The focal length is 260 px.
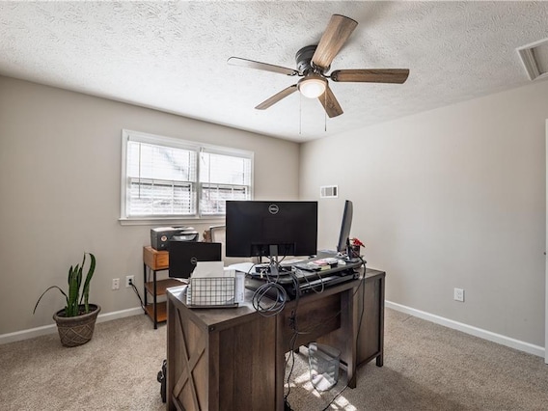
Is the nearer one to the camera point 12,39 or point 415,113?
point 12,39

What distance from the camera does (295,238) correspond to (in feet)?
5.43

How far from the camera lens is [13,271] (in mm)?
2379

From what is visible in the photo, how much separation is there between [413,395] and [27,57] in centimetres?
384

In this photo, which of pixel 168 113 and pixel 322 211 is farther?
pixel 322 211

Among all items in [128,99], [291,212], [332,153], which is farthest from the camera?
[332,153]

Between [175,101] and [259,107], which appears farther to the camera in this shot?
[175,101]

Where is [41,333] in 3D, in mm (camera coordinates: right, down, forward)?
(-2254, 1240, 2506)

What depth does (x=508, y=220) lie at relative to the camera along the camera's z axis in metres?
2.61

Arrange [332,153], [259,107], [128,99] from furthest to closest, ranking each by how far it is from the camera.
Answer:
[332,153]
[128,99]
[259,107]

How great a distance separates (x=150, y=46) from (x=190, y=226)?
85.3 inches

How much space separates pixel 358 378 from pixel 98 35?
3089 millimetres

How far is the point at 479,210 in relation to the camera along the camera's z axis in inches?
110

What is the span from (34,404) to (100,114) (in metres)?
2.58

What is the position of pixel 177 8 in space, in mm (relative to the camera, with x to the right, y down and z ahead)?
(-578, -1170, 1556)

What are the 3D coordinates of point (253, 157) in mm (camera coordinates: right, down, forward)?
(-336, -751, 4164)

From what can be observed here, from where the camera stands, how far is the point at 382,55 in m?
2.04

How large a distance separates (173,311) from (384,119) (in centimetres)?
326

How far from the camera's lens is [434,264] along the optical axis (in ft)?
10.1

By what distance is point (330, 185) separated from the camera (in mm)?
4233

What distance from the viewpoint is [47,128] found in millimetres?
2550

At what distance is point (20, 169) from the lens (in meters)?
2.42

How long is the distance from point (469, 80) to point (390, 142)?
3.74ft
